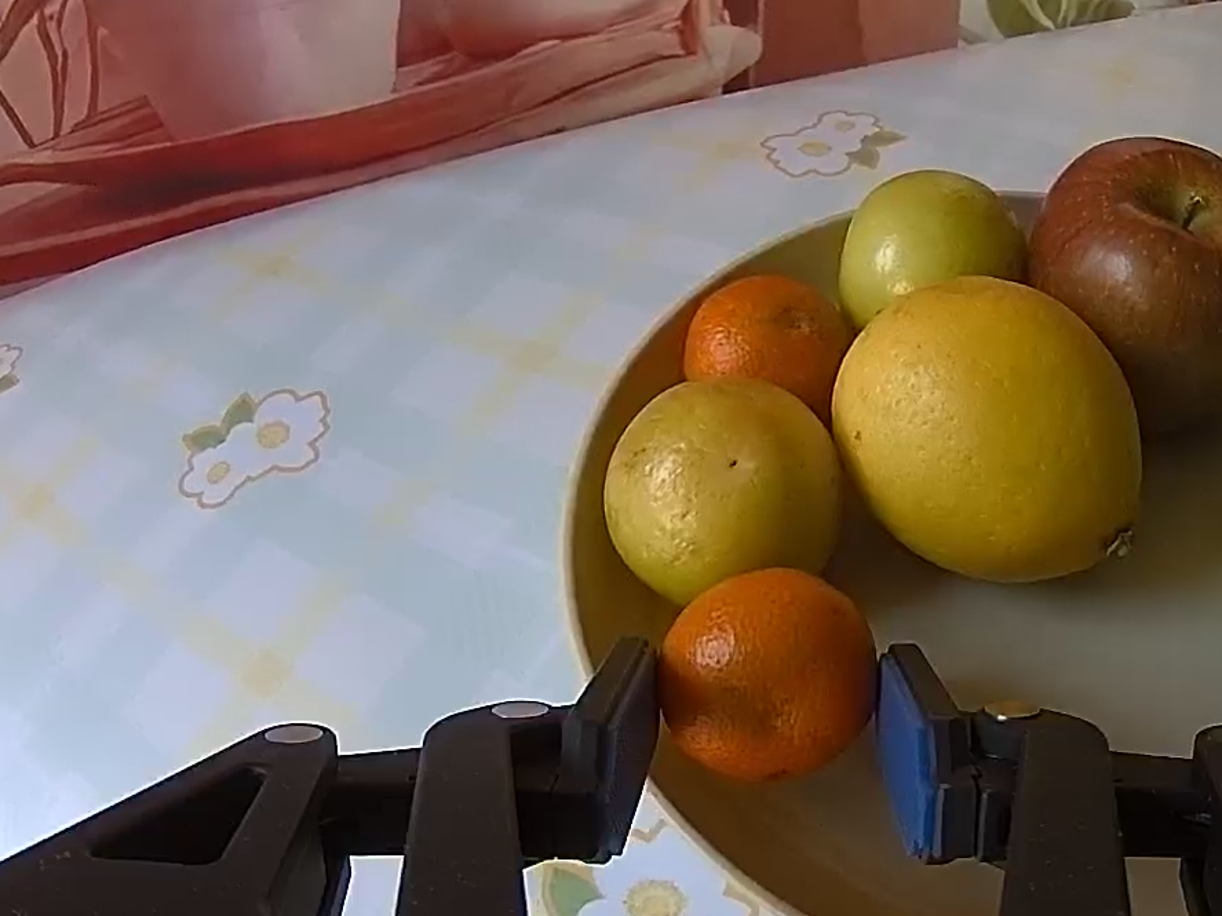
1. To check whether a tray fits between them, you run a ruler from the green fruit near (x=922, y=225) toward the red-brown apple near (x=1160, y=244). Which way in the picture does it point, right or left?
A) right B) left
A
2. Would the lemon near (x=984, y=412) have a smaller row number than the green fruit near (x=922, y=225) in an image array where row 0 is the top?
A) no B) yes
A
3. Approaching the red-brown apple near (x=1160, y=244) to sweep it over to the green fruit near (x=922, y=225): come at it from the left or right, in camera terms?
A) left B) right
B
4. After spinning the image half a turn, is the beige plate near (x=1206, y=630) on the right-hand side?
A) yes B) no
B
